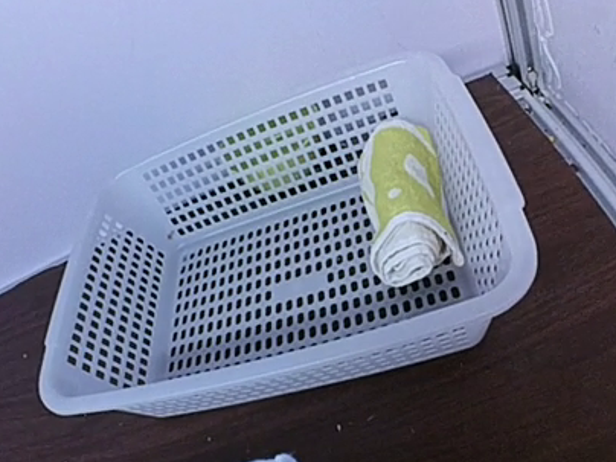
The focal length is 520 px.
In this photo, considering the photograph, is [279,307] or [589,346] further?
[279,307]

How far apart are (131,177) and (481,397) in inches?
14.53

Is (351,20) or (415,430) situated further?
(351,20)

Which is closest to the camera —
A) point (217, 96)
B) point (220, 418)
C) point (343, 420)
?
point (343, 420)

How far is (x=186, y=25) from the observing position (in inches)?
18.78

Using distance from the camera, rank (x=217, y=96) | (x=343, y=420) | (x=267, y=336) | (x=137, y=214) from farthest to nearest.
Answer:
(x=217, y=96), (x=137, y=214), (x=267, y=336), (x=343, y=420)

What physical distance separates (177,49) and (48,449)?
1.381ft

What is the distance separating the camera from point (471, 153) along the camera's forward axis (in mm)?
321

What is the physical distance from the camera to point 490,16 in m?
0.512

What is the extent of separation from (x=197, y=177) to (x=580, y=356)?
1.200 feet

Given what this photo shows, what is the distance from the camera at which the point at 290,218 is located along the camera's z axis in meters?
0.495

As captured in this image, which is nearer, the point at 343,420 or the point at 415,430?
the point at 415,430

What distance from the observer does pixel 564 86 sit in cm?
49.4

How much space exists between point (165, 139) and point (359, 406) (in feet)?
1.206

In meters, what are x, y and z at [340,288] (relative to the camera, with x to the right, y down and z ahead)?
(0.027, 0.047, 0.417)

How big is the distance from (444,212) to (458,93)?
0.088m

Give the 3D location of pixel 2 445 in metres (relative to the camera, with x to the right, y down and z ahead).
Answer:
(-0.325, 0.230, 0.452)

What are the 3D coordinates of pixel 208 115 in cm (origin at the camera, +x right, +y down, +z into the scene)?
(-10.8, -12.7, 55.1)

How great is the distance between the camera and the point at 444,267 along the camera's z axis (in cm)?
39.0

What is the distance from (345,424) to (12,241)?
525 millimetres

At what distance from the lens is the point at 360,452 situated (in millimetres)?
326

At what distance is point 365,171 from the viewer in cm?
42.0

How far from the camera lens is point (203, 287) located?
1.583 ft
